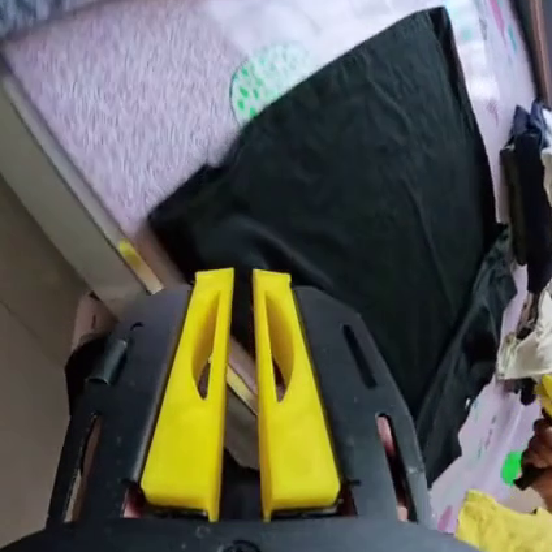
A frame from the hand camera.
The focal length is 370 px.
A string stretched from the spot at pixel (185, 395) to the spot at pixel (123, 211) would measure 5.3 in.
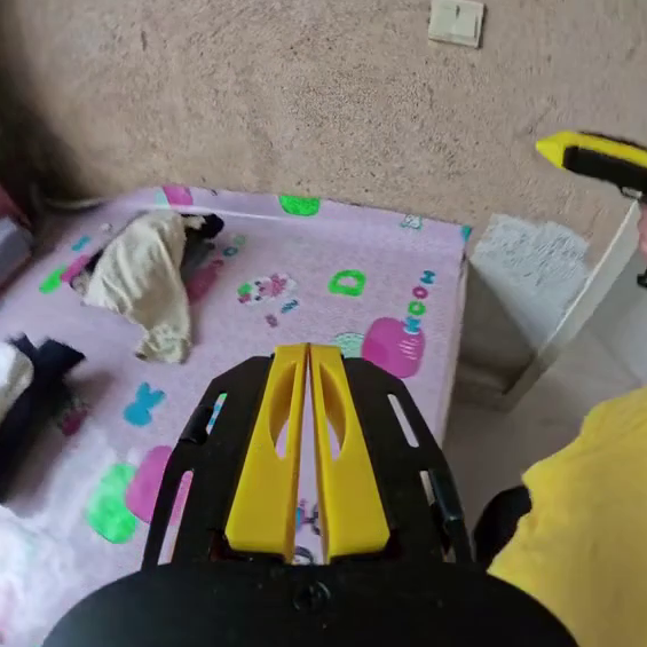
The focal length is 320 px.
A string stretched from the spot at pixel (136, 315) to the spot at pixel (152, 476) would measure 13.6 in.
